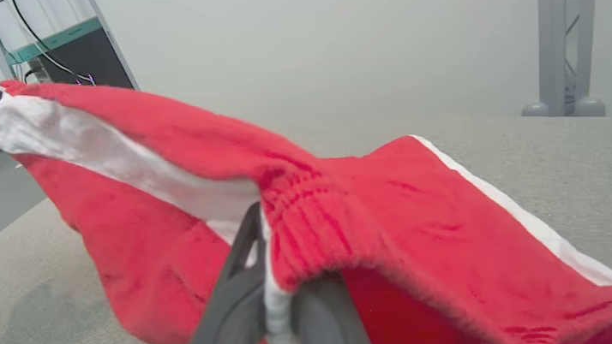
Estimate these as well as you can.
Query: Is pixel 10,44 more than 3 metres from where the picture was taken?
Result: no
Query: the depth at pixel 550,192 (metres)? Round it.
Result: ~0.31 metres
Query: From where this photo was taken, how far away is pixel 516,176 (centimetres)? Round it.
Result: ~33 centimetres
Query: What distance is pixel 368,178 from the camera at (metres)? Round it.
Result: ~0.35 metres
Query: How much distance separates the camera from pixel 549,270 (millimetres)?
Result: ~232 millimetres
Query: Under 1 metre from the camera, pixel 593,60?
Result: yes
